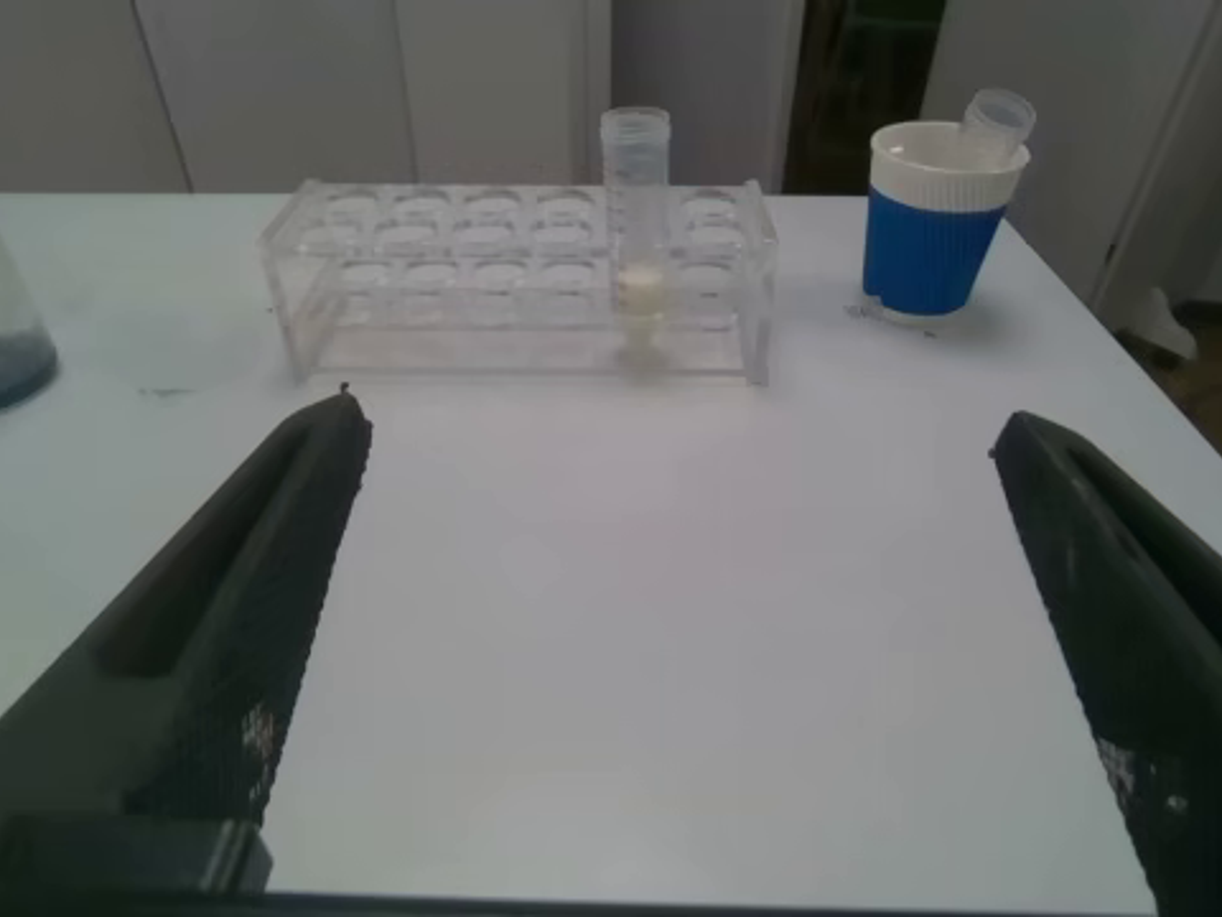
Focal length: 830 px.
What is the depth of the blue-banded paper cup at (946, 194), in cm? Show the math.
True span ≈ 10.5 cm
Edge pixels: (939, 318), (951, 122)
Apparent span = √((951 - 939)² + (318 - 122)²) = 196 px
Distance from the camera = focal length · true span / apparent span = 830 · 10.5 / 196 = 44.5 cm
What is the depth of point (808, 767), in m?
0.254
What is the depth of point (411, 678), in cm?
27.9
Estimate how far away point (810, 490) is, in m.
0.353
